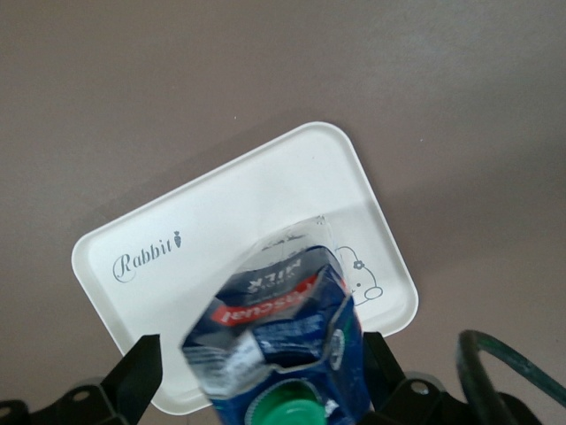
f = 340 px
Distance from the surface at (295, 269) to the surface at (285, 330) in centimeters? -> 5.9 centimetres.
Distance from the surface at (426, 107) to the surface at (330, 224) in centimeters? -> 13.6 centimetres.
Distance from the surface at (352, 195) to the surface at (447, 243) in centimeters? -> 10.3 centimetres.
